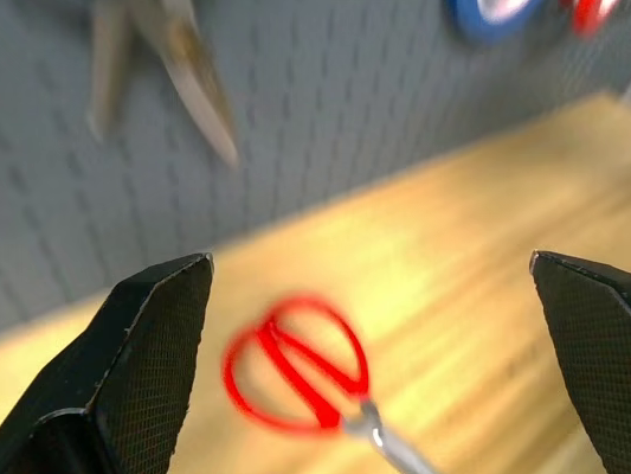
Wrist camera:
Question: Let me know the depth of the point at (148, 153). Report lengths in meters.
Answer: 0.241

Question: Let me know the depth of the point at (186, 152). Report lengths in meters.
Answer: 0.257

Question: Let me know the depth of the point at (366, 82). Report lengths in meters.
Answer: 0.305

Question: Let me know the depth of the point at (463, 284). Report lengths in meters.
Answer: 0.347

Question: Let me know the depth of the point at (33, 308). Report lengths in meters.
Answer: 0.277

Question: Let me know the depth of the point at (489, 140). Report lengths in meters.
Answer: 0.470

